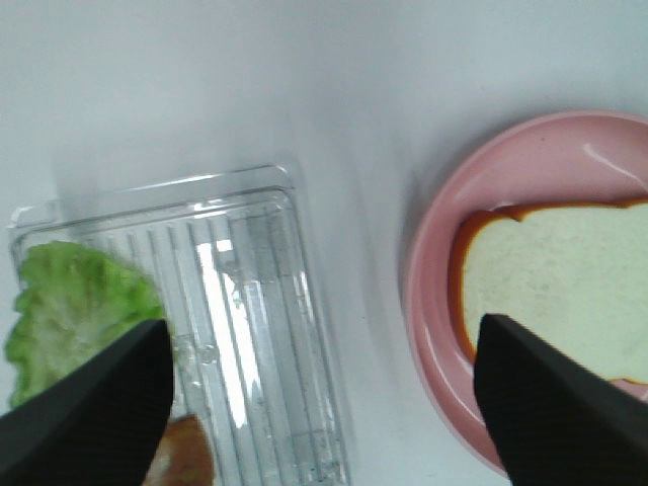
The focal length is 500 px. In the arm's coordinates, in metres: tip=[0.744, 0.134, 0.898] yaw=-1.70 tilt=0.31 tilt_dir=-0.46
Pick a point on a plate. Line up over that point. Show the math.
Plate: at (565, 156)
Going straight down, the gripper lands at: (286, 253)
Gap right in the image ≈ 0.161 m
Gap up in the image ≈ 0.059 m
Image right, in the arm's axes = (cos(yaw), sin(yaw)) = (cos(-1.70), sin(-1.70)) = (-0.129, -0.992)
Image up, in the arm's axes = (-sin(yaw), cos(yaw)) = (0.992, -0.129)
Move = gap right * image right + gap up * image up = 0.161 * (-0.129, -0.992) + 0.059 * (0.992, -0.129) = (0.038, -0.167) m
New position = tip + move = (0.744, 0.134) + (0.038, -0.167) = (0.782, -0.033) m
Length of the move = sqrt(0.038^2 + (-0.167)^2) = 0.171 m
Lined up to begin with (within 0.02 m)? 0.171 >= 0.02, so no
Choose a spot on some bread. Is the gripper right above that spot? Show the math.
Bread: at (559, 267)
Going straight down, the gripper lands at: (286, 253)
Gap right in the image ≈ 0.147 m
Gap up in the image ≈ -0.002 m
Image right, in the arm's axes = (cos(yaw), sin(yaw)) = (cos(-1.70), sin(-1.70)) = (-0.129, -0.992)
Image up, in the arm's axes = (-sin(yaw), cos(yaw)) = (0.992, -0.129)
Move = gap right * image right + gap up * image up = 0.147 * (-0.129, -0.992) + (-0.002) * (0.992, -0.129) = (-0.021, -0.146) m
New position = tip + move = (0.744, 0.134) + (-0.021, -0.146) = (0.723, -0.012) m
Length of the move = sqrt((-0.021)^2 + (-0.146)^2) = 0.148 m
Lined up (within 0.02 m)? 0.148 >= 0.02, so no
